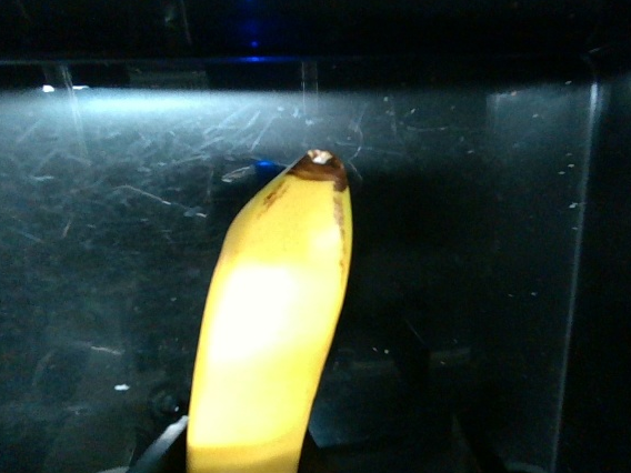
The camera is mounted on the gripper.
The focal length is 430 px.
Input: Where does the banana near 274,322 lie vertically with respect to the gripper's line of approach, according to the wrist camera? Use millimeters. Number only. Count up as positive.
Output: 52
Input: What lateral offset separates the banana near 274,322 from the gripper's fingertips? Use millimeters. Number only. Count right as positive.
Output: -9
